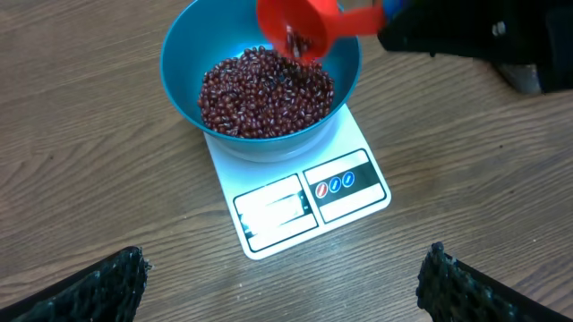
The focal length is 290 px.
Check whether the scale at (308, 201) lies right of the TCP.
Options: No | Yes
Yes
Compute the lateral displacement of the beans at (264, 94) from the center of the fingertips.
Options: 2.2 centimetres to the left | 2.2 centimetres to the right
2.2 centimetres to the left
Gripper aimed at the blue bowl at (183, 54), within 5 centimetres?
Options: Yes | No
No
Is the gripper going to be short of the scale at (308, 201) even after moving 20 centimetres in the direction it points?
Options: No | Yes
No
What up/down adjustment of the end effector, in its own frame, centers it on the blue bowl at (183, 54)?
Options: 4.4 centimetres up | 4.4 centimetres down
4.4 centimetres up
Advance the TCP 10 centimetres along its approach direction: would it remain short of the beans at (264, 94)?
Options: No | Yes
Yes
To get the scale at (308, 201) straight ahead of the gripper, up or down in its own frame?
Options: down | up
down
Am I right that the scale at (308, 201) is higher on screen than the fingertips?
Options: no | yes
yes
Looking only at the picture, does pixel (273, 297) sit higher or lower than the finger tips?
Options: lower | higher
lower
